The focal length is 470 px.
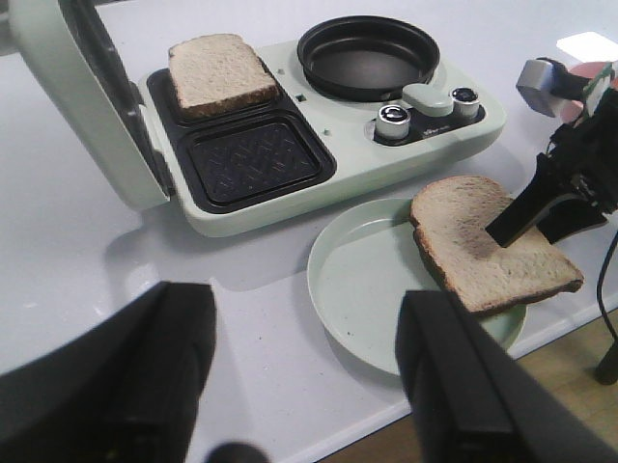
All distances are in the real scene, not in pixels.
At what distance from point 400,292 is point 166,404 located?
0.360 m

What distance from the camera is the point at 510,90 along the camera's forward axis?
2.104ft

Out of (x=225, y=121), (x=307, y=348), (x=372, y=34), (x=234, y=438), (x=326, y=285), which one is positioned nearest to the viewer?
(x=234, y=438)

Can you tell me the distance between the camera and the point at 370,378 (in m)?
0.369

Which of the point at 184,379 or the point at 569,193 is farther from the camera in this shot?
the point at 569,193

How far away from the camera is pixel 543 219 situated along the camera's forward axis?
1.315 feet

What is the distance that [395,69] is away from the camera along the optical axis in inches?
22.22

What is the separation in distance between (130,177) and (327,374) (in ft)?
0.690

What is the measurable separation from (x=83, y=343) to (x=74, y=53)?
0.233 m

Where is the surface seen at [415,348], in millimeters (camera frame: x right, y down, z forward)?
(22, 29, 99)

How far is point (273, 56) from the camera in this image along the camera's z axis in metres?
0.582

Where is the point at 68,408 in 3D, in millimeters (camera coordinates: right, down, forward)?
(-35, 28, 68)

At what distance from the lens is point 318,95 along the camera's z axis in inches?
20.79

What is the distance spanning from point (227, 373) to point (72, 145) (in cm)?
35.0

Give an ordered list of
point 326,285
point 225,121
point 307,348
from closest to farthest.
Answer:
point 307,348, point 326,285, point 225,121

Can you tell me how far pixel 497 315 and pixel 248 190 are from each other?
241 mm

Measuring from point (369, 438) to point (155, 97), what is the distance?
402 millimetres

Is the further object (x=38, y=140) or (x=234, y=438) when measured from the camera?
(x=38, y=140)

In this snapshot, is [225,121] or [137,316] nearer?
[137,316]

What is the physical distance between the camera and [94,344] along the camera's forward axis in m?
0.083

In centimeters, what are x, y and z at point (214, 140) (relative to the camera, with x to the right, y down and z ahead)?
(-9.7, -7.1, 48.2)

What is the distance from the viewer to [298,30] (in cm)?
75.3

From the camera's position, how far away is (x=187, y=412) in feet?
0.301
